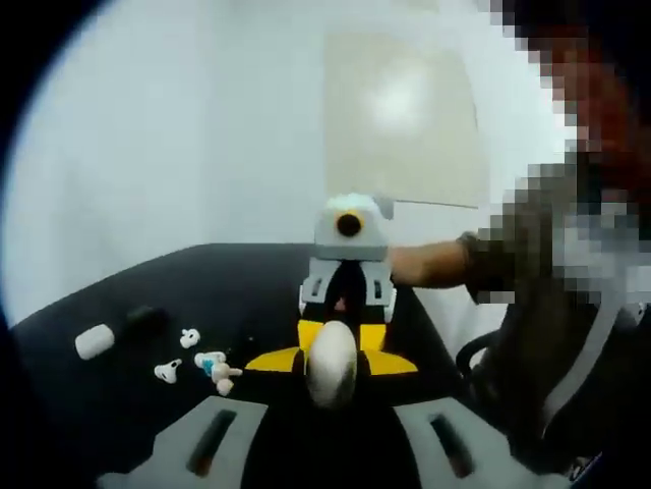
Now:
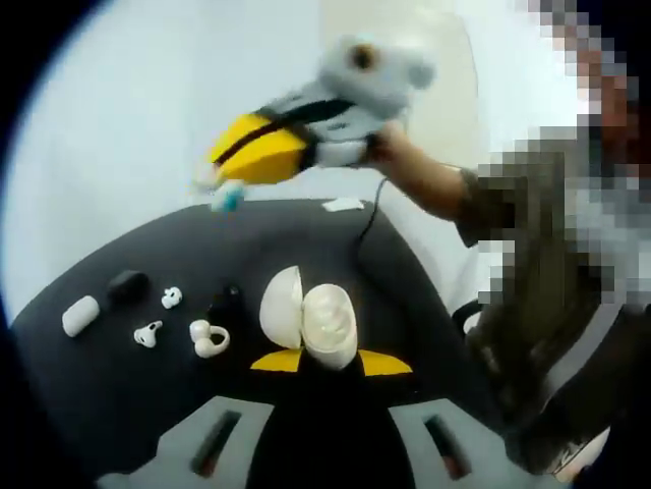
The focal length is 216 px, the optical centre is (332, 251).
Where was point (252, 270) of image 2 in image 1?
[267, 316]
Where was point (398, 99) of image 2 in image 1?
moved
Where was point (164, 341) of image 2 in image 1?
[184, 377]
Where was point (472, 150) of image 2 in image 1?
[476, 188]
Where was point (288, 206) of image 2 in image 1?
[298, 250]
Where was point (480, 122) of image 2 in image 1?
[482, 159]
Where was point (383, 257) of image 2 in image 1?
hidden
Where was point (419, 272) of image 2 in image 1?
[423, 318]
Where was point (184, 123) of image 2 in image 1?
[198, 161]
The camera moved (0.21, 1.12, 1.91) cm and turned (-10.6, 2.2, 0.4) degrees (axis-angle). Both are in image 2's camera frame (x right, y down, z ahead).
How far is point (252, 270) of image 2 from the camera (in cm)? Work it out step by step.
Match in image 1: (267, 316)
Lens distortion: small
Corrected for the turn = (267, 316) rotated by (10.6, -2.2, -0.4) degrees = (261, 275)
Parallax in x = 261 − 252 = 9 px, too small to triangulate
Estimated depth ≈ 22.8 cm
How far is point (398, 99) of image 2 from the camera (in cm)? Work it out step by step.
Match in image 1: it moved, so can't triangulate
Estimated depth ≈ 12.0 cm
